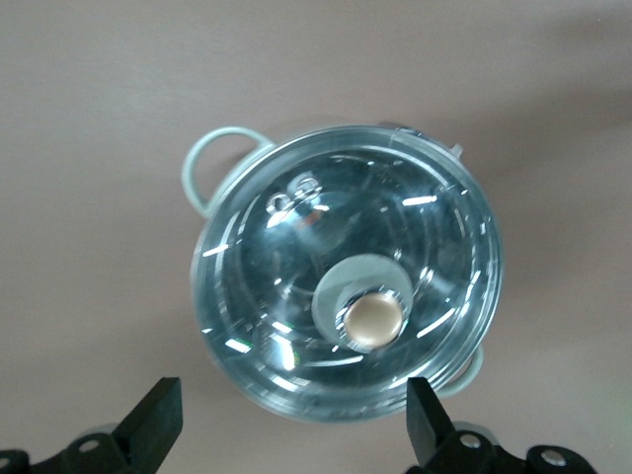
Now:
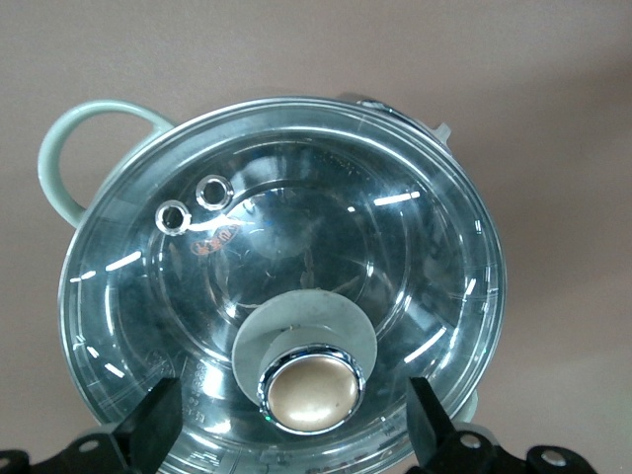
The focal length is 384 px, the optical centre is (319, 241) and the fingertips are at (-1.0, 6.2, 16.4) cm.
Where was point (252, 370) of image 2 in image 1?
[328, 310]
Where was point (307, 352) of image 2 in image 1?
[372, 290]
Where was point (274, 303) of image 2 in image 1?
[344, 263]
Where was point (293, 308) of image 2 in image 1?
[358, 266]
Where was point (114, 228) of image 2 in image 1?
[239, 211]
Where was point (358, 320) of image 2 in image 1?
[400, 277]
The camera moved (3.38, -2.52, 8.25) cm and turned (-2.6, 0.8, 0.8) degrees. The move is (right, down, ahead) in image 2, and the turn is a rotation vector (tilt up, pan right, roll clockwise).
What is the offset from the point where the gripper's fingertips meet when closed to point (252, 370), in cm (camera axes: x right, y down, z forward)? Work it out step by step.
In image 1: (328, 310)
Lens distortion: small
Corrected for the turn = (328, 310) rotated by (2.6, -0.8, -0.8) degrees = (323, 292)
Parallax in y = 292 - 370 = -78 px
Pixels from centre = 292 - 241 = 51 px
Depth = (focal length * move down - pixels from centre * move ahead) / parallax = (384 * (-2.52) - 51 * 8.25) / (-78) = (-967.68 - 420.75) / (-78) = -1388.43 / (-78) = 17.8 cm
Right of the camera = (x - centre x) * depth / focal length = (252 - 319) * 17.8 / 384 = -3.1 cm
Down from the camera = (y - centre y) * depth / focal length = (370 - 241) * 17.8 / 384 = 6.0 cm
Offset = (right, down, depth) - fingertips = (-3.1, 6.0, 17.8) - (-1.0, 6.2, 16.4) = (-2.1, -0.2, 1.4) cm
Between the fingers? maybe
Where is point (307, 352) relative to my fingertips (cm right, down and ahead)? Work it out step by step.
In image 1: (372, 290)
Lens distortion: small
Corrected for the turn = (372, 290) rotated by (2.6, -0.8, -0.8) degrees = (367, 272)
Parallax in y = 272 - 352 = -80 px
Pixels from centre = 272 - 241 = 31 px
Depth = (focal length * move down - pixels from centre * move ahead) / parallax = (384 * (-2.52) - 31 * 8.25) / (-80) = (-967.68 - 255.75) / (-80) = -1223.43 / (-80) = 15.3 cm
Right of the camera = (x - centre x) * depth / focal length = (307 - 319) * 15.3 / 384 = -0.5 cm
Down from the camera = (y - centre y) * depth / focal length = (352 - 241) * 15.3 / 384 = 4.4 cm
Offset = (right, down, depth) - fingertips = (-0.5, 4.4, 15.3) - (-1.0, 6.2, 16.4) = (0.5, -1.8, -1.1) cm
Between the fingers? no
